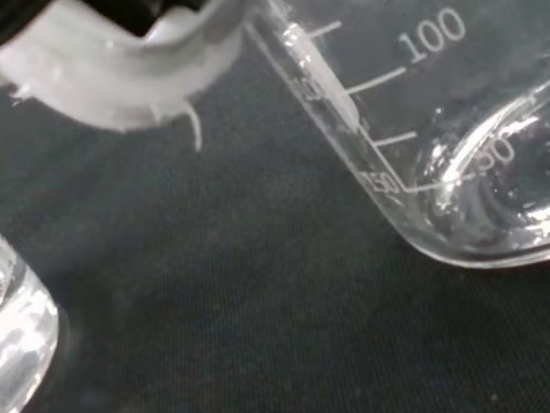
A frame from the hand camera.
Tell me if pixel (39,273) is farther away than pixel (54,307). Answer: yep
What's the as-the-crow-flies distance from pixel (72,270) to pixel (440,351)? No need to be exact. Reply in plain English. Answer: 10cm or so.
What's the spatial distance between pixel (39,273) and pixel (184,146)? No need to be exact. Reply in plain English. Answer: Roughly 5cm in a straight line.
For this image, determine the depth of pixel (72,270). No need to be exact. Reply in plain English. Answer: About 19cm.
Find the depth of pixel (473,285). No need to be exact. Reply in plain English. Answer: I'd estimate 13cm.
